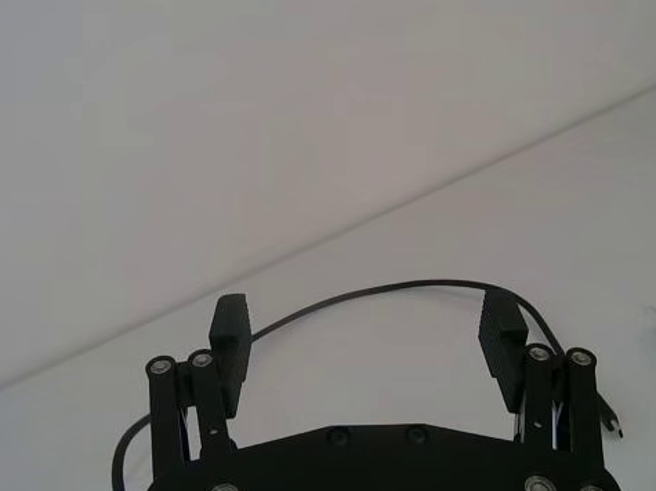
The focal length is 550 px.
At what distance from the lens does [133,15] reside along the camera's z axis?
1.216 feet

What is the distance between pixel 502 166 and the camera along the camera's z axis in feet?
1.76

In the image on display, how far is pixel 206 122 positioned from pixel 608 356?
323mm

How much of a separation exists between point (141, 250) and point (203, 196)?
0.210 ft

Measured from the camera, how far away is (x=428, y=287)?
1.358 ft

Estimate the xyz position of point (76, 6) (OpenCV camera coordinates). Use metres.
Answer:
(-0.160, -0.153, 0.353)

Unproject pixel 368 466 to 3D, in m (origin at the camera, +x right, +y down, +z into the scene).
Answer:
(0.008, 0.043, 0.105)

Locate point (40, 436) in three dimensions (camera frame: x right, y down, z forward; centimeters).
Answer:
(-19.6, 13.1, 37.2)

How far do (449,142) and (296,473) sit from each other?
1.518 ft

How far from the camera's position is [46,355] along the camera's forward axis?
1.379 feet

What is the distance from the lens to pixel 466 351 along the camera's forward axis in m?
0.35

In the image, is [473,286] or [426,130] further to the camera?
[426,130]

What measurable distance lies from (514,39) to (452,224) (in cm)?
18.9

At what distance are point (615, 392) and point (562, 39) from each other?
1.247 ft

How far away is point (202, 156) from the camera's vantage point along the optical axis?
42.9 centimetres

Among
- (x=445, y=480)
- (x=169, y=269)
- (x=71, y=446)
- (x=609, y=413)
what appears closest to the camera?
(x=445, y=480)

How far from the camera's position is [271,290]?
1.489 ft

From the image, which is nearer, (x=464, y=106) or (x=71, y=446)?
(x=71, y=446)

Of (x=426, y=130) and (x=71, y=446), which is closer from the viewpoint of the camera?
(x=71, y=446)

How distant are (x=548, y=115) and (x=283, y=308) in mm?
354

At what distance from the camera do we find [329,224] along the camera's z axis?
20.05 inches

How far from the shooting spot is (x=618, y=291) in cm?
35.5

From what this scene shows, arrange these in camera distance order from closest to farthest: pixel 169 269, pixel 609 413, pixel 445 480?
1. pixel 445 480
2. pixel 609 413
3. pixel 169 269
